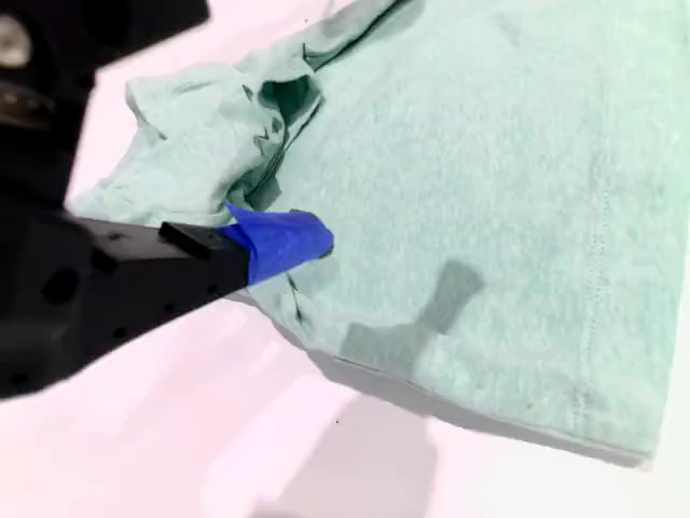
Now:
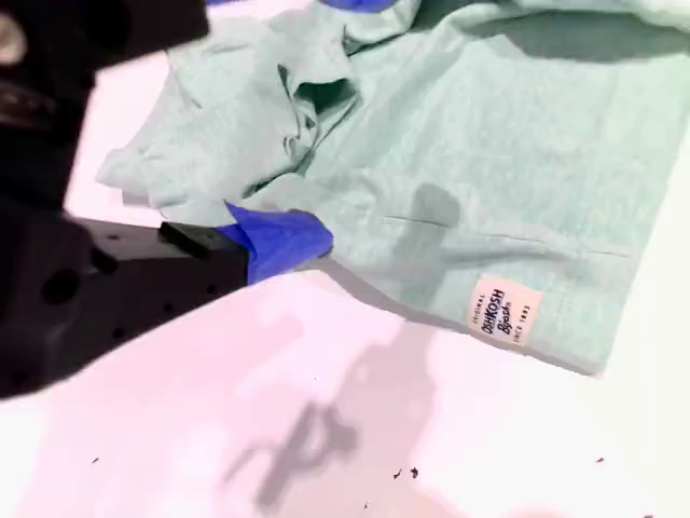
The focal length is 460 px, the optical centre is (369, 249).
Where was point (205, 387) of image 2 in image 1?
[168, 475]
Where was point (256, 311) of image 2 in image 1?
[251, 362]
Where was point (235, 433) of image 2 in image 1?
out of view
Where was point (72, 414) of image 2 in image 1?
out of view
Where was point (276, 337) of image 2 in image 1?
[276, 391]
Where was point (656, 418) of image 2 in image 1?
out of view
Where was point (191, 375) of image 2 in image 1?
[151, 459]
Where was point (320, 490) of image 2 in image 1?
out of view
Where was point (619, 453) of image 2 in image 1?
out of view
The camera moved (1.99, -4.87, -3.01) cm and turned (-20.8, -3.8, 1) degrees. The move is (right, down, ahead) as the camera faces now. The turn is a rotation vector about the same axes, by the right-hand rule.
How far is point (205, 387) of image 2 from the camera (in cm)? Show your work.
Same point in image 1: (168, 475)
Lens distortion: too large to triangulate
Depth by eye ≈ 21.9 cm
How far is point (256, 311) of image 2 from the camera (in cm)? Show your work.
Same point in image 1: (251, 362)
Lens distortion: too large to triangulate
Depth by eye ≈ 21.0 cm
